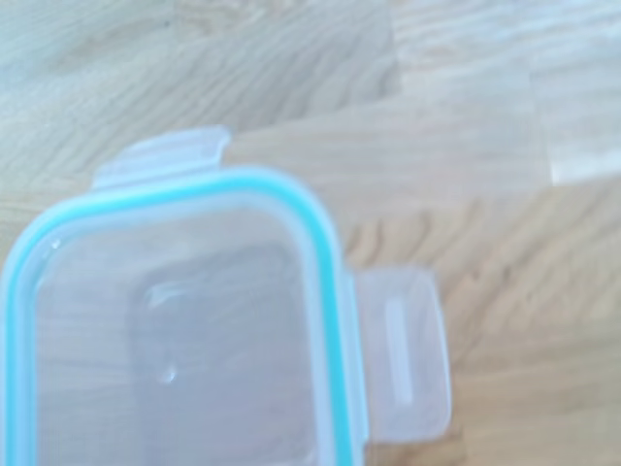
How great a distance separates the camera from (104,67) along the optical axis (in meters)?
0.289

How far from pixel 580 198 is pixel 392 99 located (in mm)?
85

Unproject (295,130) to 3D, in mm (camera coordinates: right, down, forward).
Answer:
(-10, -47, 258)

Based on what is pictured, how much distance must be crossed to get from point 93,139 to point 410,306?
17.2 centimetres

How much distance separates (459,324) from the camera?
0.746 feet

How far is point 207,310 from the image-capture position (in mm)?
254

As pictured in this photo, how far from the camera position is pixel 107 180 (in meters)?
0.278

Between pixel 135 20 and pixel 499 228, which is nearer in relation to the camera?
pixel 499 228

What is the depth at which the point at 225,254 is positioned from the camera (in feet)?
0.839

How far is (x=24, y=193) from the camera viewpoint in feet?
0.949

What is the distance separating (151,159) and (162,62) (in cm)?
4.8

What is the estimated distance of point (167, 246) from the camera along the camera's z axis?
0.263m

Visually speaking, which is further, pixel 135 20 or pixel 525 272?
pixel 135 20

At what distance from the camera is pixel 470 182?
235mm

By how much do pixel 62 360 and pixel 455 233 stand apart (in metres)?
0.185

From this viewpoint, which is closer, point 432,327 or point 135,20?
point 432,327

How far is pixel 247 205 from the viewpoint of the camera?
0.257m

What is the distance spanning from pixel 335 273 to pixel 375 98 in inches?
3.04

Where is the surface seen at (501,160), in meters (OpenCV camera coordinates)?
(0.073, -0.030, 0.233)

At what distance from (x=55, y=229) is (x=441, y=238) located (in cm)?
18.2

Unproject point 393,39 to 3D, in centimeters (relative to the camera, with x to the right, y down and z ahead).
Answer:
(3.2, -8.5, 25.3)
